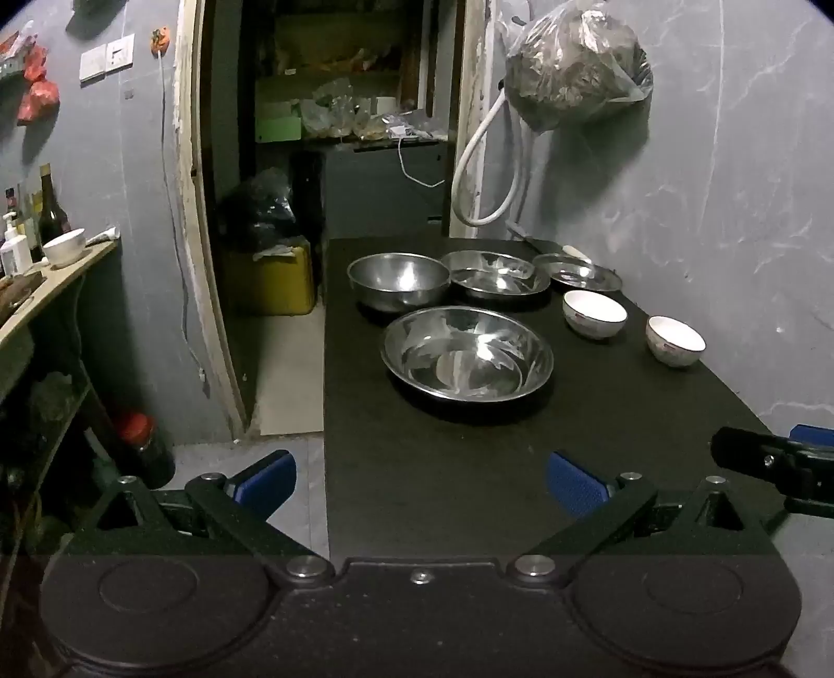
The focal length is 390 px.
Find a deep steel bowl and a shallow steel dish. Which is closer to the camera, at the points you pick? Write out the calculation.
Deep steel bowl: at (464, 354), depth ~ 40.0 cm
Shallow steel dish: at (572, 271), depth ~ 63.0 cm
Depths: 40.0 < 63.0
Answer: deep steel bowl
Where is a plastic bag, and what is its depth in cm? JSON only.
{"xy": [577, 64], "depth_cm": 43.1}
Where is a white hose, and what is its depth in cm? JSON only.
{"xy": [479, 135], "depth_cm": 77.5}
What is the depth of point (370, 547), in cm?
22.5
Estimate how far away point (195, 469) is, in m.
1.130
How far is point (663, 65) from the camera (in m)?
0.383
